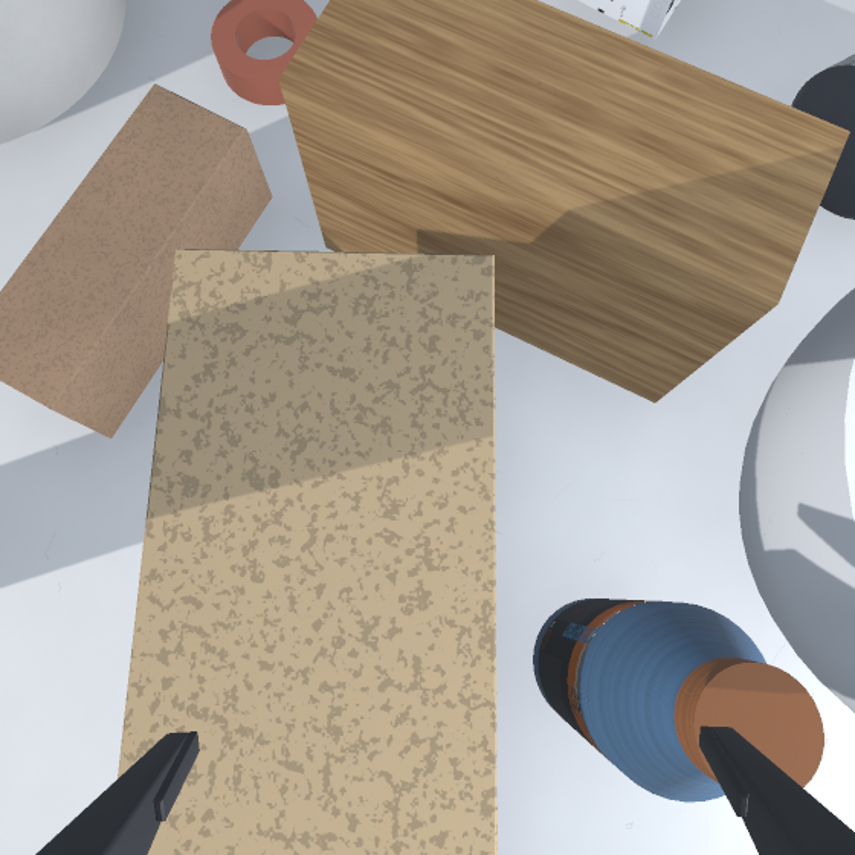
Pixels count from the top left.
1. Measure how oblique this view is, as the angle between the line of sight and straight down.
13 deg.
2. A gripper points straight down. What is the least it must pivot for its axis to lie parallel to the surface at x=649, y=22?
0 deg.
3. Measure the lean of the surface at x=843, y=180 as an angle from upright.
0 deg.
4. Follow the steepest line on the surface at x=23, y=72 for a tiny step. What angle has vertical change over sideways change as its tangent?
87 deg.
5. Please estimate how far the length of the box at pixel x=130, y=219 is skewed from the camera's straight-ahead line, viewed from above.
27 deg.
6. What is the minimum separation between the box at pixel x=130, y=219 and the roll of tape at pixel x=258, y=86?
4.3 cm.
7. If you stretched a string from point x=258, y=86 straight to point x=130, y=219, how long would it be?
11.6 cm.
